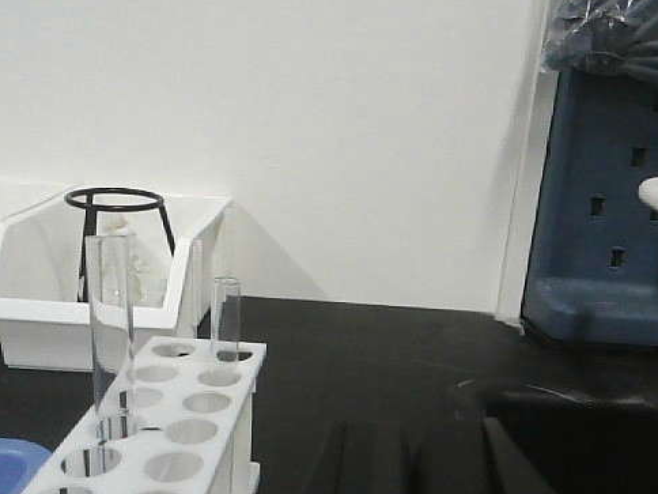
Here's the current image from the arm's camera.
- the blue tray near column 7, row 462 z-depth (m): 0.39
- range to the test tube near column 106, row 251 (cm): 29
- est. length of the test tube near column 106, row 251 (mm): 90
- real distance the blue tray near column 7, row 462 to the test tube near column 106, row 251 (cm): 18
